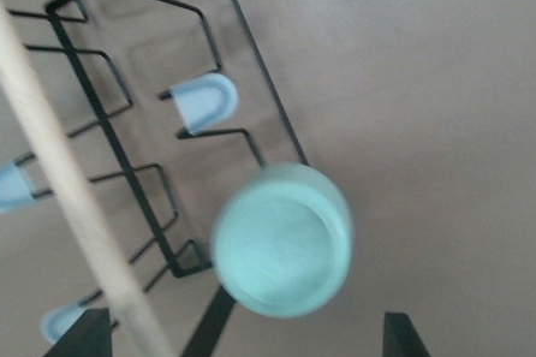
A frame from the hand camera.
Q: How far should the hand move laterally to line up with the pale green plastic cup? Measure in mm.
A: Right: 11 mm
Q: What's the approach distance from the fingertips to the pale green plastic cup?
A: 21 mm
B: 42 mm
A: B
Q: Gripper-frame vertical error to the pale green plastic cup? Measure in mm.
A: Up: 17 mm
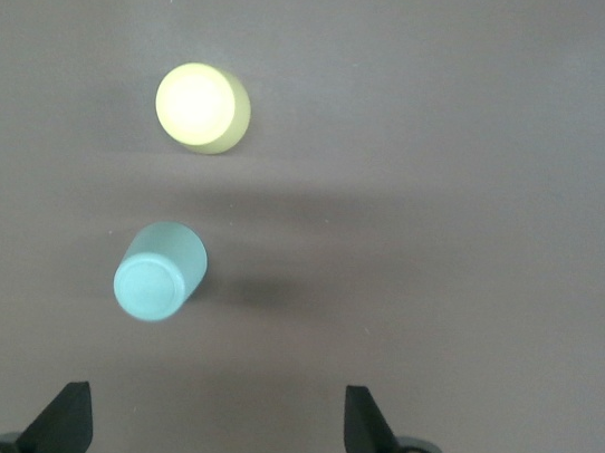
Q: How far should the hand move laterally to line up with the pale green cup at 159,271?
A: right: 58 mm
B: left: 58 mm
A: B
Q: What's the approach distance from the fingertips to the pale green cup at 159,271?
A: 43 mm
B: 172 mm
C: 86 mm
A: B
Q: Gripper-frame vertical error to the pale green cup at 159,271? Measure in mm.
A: Up: 14 mm
